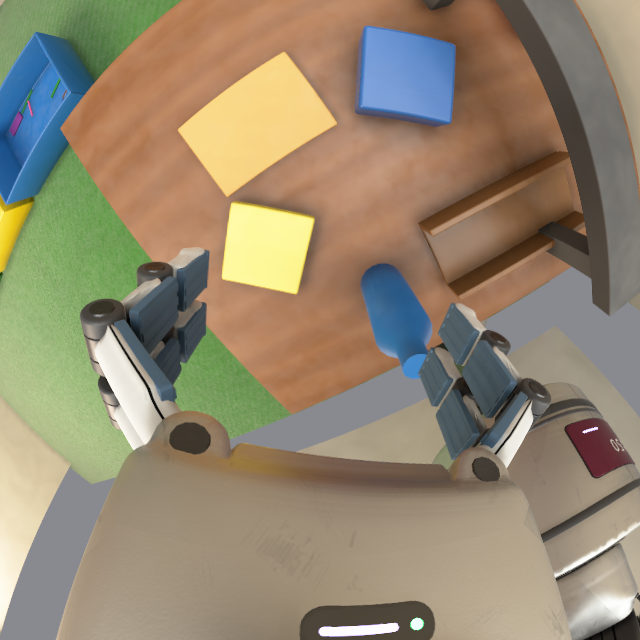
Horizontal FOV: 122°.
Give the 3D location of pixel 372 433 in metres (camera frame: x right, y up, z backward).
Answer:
(0.286, -0.618, -1.543)

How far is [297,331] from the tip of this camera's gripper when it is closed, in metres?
0.235

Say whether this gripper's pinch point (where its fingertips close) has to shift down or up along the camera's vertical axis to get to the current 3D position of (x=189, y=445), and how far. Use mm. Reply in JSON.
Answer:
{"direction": "down", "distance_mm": 23}

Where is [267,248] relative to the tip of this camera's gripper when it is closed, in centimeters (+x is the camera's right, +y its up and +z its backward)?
(-5.9, 7.5, -16.3)

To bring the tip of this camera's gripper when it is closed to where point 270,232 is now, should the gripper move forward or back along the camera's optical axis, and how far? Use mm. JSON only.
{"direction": "forward", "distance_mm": 154}

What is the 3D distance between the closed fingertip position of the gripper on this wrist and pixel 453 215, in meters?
0.206

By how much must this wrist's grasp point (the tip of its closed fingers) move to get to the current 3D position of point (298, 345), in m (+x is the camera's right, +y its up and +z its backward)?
(-0.031, -0.035, -0.244)

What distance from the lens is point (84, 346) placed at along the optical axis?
1.365 meters

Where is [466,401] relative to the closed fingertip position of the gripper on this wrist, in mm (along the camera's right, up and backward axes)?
(63, -37, 29)

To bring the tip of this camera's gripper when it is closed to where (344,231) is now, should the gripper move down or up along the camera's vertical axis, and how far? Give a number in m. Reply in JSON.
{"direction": "up", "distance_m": 0.095}

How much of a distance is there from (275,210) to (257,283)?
0.085 m

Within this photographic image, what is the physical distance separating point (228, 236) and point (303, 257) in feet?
0.277

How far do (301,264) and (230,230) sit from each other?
3.36 inches

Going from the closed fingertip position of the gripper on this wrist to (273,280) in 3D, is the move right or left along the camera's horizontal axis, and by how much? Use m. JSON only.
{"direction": "left", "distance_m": 0.054}

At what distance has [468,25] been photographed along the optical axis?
0.610ft

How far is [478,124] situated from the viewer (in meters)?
0.249

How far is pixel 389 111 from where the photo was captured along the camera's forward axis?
0.220 metres

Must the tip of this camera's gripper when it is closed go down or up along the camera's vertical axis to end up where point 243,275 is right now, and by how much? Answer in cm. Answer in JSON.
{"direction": "up", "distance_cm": 4.9}

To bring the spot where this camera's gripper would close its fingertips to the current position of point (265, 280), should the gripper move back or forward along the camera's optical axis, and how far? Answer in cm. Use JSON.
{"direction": "forward", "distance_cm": 18.2}

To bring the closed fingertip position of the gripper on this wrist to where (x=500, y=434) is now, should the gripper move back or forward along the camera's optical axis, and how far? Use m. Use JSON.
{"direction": "back", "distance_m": 0.083}
